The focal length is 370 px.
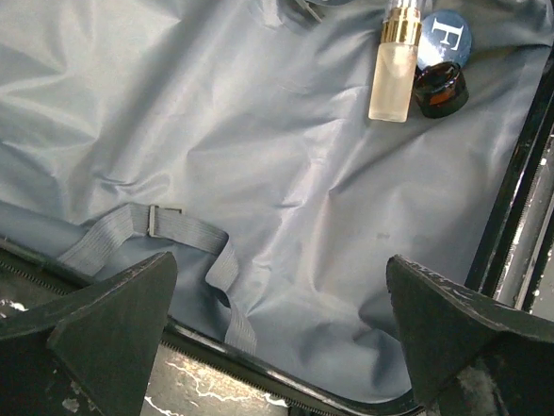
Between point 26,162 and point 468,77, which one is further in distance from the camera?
point 468,77

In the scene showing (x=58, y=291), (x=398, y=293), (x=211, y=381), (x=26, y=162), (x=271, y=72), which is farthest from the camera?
(x=271, y=72)

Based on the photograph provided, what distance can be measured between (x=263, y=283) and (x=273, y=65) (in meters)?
0.200

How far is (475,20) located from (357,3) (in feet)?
0.399

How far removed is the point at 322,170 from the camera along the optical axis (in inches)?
13.29

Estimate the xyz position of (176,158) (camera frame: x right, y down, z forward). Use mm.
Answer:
(-85, -42, 315)

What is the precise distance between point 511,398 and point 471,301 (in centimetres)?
3.0

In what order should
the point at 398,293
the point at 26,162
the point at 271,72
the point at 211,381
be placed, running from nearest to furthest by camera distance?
1. the point at 398,293
2. the point at 26,162
3. the point at 211,381
4. the point at 271,72

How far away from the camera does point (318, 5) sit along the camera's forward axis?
348mm

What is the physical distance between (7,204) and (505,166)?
36.0 centimetres

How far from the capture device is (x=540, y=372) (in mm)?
59

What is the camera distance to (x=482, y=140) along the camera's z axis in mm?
308

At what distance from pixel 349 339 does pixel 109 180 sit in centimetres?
23.3

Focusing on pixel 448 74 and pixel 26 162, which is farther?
pixel 448 74

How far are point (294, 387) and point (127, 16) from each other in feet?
1.074

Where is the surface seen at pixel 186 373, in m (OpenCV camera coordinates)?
(-0.078, 0.142, 0.312)

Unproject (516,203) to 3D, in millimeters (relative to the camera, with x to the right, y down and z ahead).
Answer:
(177, -4, 265)

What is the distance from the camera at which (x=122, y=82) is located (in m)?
0.320

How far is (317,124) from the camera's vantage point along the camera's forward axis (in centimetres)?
33.9

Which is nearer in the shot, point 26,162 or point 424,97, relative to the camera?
point 26,162

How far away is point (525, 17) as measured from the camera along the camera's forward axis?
1.085 ft

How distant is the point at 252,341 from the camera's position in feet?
0.771

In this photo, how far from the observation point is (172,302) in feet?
0.838
